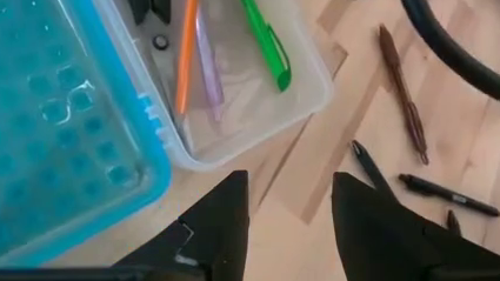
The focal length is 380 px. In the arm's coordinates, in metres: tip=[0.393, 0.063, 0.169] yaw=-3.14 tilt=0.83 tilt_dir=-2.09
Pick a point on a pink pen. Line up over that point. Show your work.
Pink pen: pixel (214, 93)
Spot straight below the gripper: (154, 227)
Offset right in the picture ≈ 0.031 m
Offset up in the picture ≈ 0.093 m
Picture right, in the arm's axes = (cos(yaw), sin(yaw)) = (cos(-3.14), sin(-3.14)) = (-1.000, -0.002)
Picture up, in the arm's axes = (-sin(yaw), cos(yaw)) = (0.002, -1.000)
Move = offset right · picture right + offset up · picture up = 0.031 · (-1.000, -0.002) + 0.093 · (0.002, -1.000) = (-0.031, -0.093) m
Goal = tip + move = (0.393, 0.063) + (-0.031, -0.093) = (0.362, -0.030) m
Distance to move = √((-0.031)² + (-0.093)²) = 0.098 m
Already lined up (within 0.02 m)? 0.098 ≥ 0.02, so no
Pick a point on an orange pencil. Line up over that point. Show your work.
Orange pencil: pixel (188, 54)
Spot straight below the gripper: (154, 227)
Offset right in the picture ≈ 0.006 m
Offset up in the picture ≈ 0.110 m
Picture right, in the arm's axes = (cos(yaw), sin(yaw)) = (cos(-3.14), sin(-3.14)) = (-1.000, -0.002)
Picture up, in the arm's axes = (-sin(yaw), cos(yaw)) = (0.002, -1.000)
Move = offset right · picture right + offset up · picture up = 0.006 · (-1.000, -0.002) + 0.110 · (0.002, -1.000) = (-0.006, -0.110) m
Goal = tip + move = (0.393, 0.063) + (-0.006, -0.110) = (0.387, -0.047) m
Distance to move = √((-0.006)² + (-0.110)²) = 0.110 m
Already lined up (within 0.02 m)? 0.110 ≥ 0.02, so no
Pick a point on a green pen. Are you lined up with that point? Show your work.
Green pen: pixel (274, 54)
Spot straight below the gripper: (154, 227)
Offset right in the picture ≈ 0.077 m
Offset up in the picture ≈ 0.133 m
Picture right, in the arm's axes = (cos(yaw), sin(yaw)) = (cos(-3.14), sin(-3.14)) = (-1.000, -0.002)
Picture up, in the arm's axes = (-sin(yaw), cos(yaw)) = (0.002, -1.000)
Move = offset right · picture right + offset up · picture up = 0.077 · (-1.000, -0.002) + 0.133 · (0.002, -1.000) = (-0.077, -0.133) m
Goal = tip + move = (0.393, 0.063) + (-0.077, -0.133) = (0.316, -0.070) m
Distance to move = √((-0.077)² + (-0.133)²) = 0.154 m
Lined up (within 0.02 m)? 0.154 ≥ 0.02, so no
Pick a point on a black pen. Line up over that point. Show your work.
Black pen: pixel (424, 187)
Spot straight below the gripper: (154, 227)
Offset right in the picture ≈ 0.244 m
Offset up in the picture ≈ 0.043 m
Picture right, in the arm's axes = (cos(yaw), sin(yaw)) = (cos(-3.14), sin(-3.14)) = (-1.000, -0.002)
Picture up, in the arm's axes = (-sin(yaw), cos(yaw)) = (0.002, -1.000)
Move = offset right · picture right + offset up · picture up = 0.244 · (-1.000, -0.002) + 0.043 · (0.002, -1.000) = (-0.244, -0.043) m
Goal = tip + move = (0.393, 0.063) + (-0.244, -0.043) = (0.149, 0.020) m
Distance to move = √((-0.244)² + (-0.043)²) = 0.248 m
Already lined up (within 0.02 m)? 0.248 ≥ 0.02, so no
